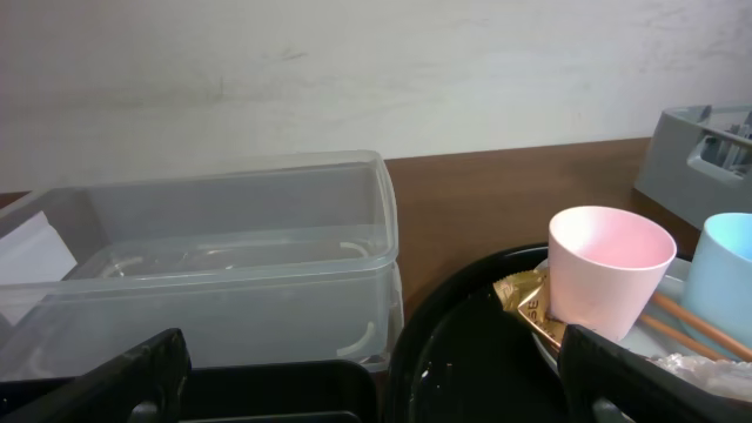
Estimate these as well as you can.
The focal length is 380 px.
To tow the blue cup at pixel (717, 299) farther from the gold-brown wrapper, which way should the robot drag it, right or left?
(A) left (B) right
(B)

If you tore the picture into two strips with a vertical tear separating the blue cup at pixel (717, 299) from the gold-brown wrapper, which strip would the gold-brown wrapper be on, the left or right strip?
(A) right (B) left
(B)

After turning this image 90 degrees to the left, is the pink cup at pixel (612, 250) in the top or bottom half?
(A) top (B) bottom
(A)

Poking the plate at pixel (643, 341) so it moves away from the image's vertical centre line: right or left side?
(A) left (B) right
(A)

Which way should a virtual pan shift the view, right or left, so that the pink cup at pixel (612, 250) drifts toward the centre?
(A) left (B) right
(B)

